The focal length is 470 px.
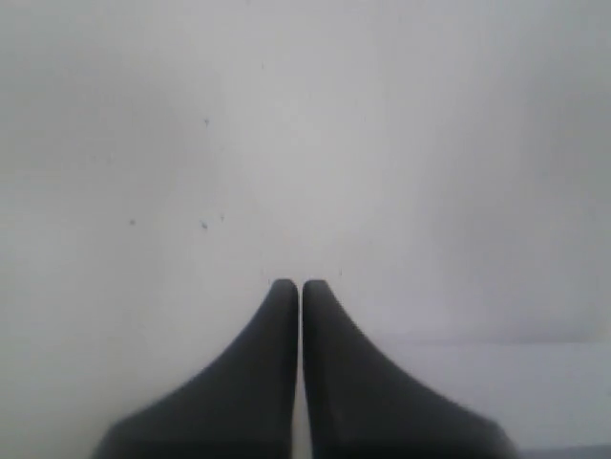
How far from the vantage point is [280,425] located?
55mm

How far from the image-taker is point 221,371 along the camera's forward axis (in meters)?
0.07

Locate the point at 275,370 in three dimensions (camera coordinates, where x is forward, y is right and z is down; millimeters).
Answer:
(74, -4, 25)

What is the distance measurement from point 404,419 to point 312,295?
51 millimetres

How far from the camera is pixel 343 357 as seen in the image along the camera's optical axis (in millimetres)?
78

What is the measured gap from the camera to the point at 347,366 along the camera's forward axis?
0.244 ft

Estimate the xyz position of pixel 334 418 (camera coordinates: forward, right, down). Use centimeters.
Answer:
(5.8, 0.4, 2.6)

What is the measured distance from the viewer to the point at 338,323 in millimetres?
90

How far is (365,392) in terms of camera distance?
0.07 metres

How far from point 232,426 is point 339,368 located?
0.02 meters

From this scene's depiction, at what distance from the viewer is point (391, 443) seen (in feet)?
0.17

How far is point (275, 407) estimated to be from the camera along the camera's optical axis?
2.45 inches

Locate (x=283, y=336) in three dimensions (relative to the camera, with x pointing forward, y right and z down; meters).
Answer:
(0.088, -0.004, 0.024)

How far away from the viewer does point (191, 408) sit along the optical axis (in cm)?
6.1

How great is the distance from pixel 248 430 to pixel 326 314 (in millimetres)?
43
